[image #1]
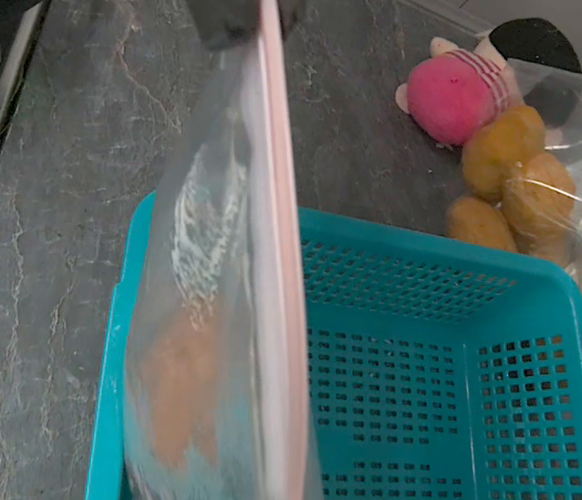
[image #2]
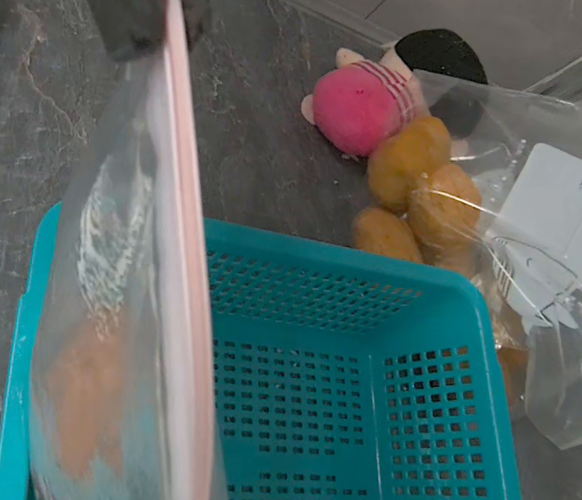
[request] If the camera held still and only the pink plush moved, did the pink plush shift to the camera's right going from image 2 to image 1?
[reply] Yes.
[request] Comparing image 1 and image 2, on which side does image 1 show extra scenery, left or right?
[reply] Left.
